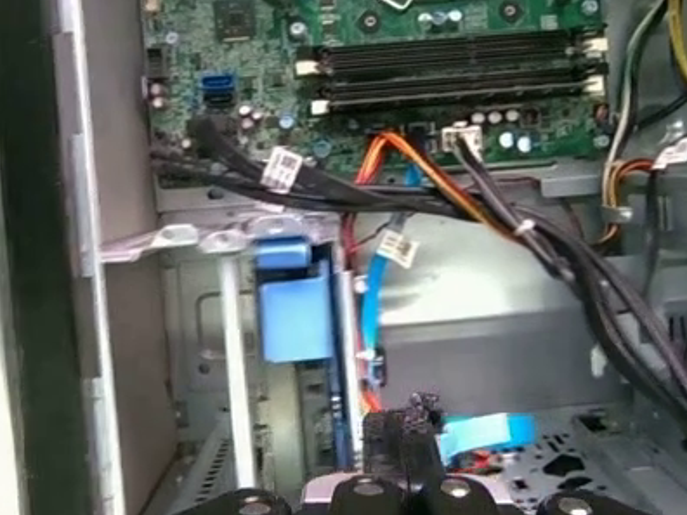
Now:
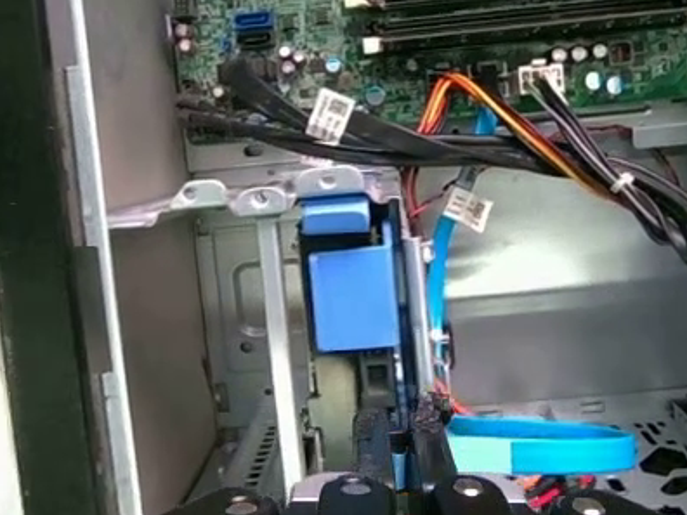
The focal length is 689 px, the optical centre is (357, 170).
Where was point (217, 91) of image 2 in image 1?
[185, 142]
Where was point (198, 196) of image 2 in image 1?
[174, 237]
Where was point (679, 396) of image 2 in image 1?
[582, 411]
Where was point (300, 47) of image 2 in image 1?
[258, 106]
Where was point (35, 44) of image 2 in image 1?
[49, 118]
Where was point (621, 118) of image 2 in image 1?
[532, 171]
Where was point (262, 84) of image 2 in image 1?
[225, 140]
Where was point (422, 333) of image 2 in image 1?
[351, 356]
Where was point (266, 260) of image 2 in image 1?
[226, 292]
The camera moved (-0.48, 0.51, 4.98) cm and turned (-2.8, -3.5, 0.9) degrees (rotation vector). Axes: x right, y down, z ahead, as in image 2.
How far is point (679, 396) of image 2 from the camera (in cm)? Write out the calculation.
Match in image 1: (582, 411)
Lens distortion: small
Without the rotation = (582, 411) rotated by (2.8, 3.5, -0.9) degrees = (629, 375)
Parallax in x = 629 - 679 = -50 px
Pixels from centre = 629 - 357 = 272 px
Depth = (focal length * move right - pixels from centre * move ahead) / parallax = (689 * (-0.48) - 272 * 4.98) / (-50) = (-330.72 - 1354.56) / (-50) = -1685.28 / (-50) = 33.7 cm
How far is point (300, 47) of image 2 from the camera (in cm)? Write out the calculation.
Match in image 1: (258, 106)
Lens distortion: small
Without the rotation = (258, 106) rotated by (2.8, 3.5, -0.9) degrees = (299, 74)
Parallax in y = 74 - 47 = 27 px
Pixels from centre = 74 - 170 = -96 px
Depth = (focal length * move down - pixels from centre * move ahead) / parallax = (689 * 0.51 - (-96) * 4.98) / 27 = (351.39 - (-478.08)) / 27 = 829.47 / 27 = 30.7 cm
